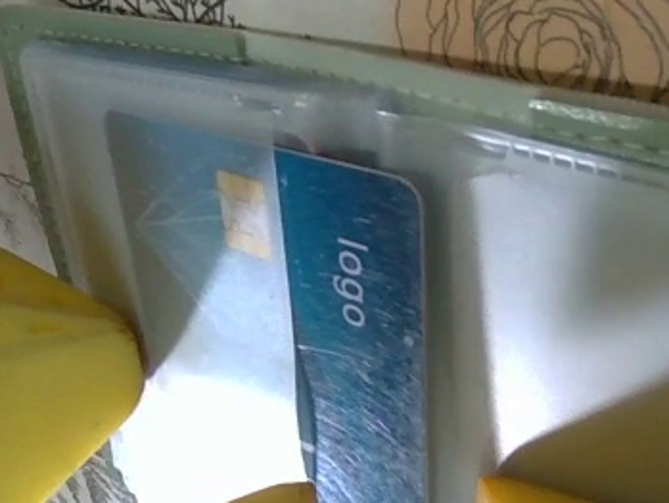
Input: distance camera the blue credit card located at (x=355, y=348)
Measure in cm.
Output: 9.5 cm.
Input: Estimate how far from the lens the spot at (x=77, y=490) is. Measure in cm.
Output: 22.3 cm.
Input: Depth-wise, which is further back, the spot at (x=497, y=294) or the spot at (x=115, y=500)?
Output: The spot at (x=115, y=500).
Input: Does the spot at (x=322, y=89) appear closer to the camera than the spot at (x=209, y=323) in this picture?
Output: Yes.
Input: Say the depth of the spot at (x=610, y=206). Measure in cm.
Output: 6.8 cm.
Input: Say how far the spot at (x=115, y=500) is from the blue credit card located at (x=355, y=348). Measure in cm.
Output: 13.4 cm.
